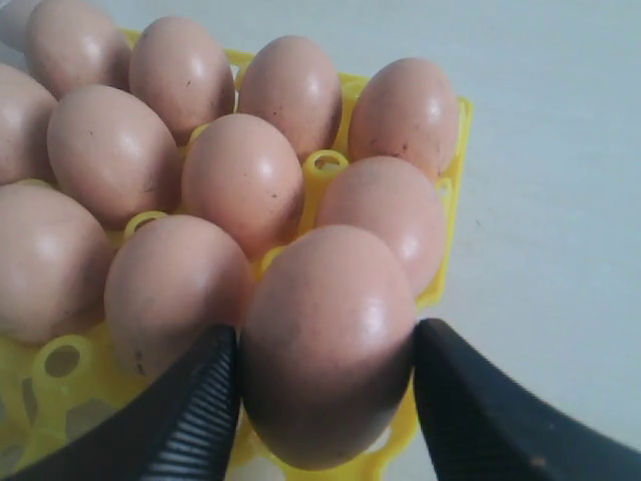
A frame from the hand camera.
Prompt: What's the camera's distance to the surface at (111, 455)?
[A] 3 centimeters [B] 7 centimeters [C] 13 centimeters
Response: [B]

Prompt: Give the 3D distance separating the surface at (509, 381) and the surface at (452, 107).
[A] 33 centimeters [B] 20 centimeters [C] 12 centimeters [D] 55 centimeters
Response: [C]

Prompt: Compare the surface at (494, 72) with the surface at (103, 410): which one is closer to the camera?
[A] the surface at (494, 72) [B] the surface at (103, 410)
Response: [B]

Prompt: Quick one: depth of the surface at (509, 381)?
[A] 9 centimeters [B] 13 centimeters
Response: [A]

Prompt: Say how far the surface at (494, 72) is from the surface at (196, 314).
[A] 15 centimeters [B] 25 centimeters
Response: [B]

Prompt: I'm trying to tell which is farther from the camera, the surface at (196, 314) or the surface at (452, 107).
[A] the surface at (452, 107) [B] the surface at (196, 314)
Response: [A]

